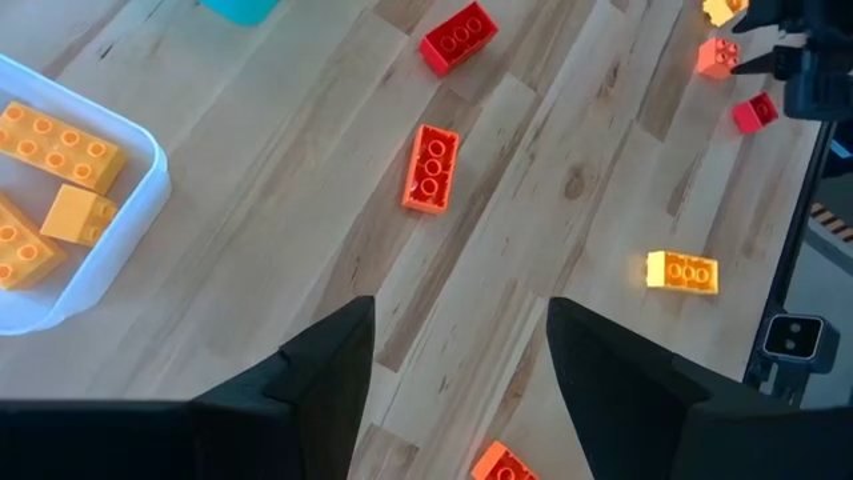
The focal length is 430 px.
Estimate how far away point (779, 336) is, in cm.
41.9
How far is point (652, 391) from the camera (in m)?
0.066
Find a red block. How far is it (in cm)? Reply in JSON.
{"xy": [756, 114], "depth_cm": 45.2}
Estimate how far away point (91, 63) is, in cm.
30.1
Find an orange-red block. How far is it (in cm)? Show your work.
Location: (431, 167)
Edge pixels: (423, 211), (440, 129)
Apparent size = sqrt((440 - 423)^2 + (211 - 129)^2) = 84 px
Real size: about 6.9 cm
Depth = focal length * real size / apparent size = 430 * 6.9 / 84 = 35.3 cm
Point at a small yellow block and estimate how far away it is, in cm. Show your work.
Location: (81, 214)
Edge pixels: (70, 241), (91, 192)
Apparent size = sqrt((91 - 70)^2 + (241 - 192)^2) = 53 px
Real size: about 3.2 cm
Depth = focal length * real size / apparent size = 430 * 3.2 / 53 = 26.0 cm
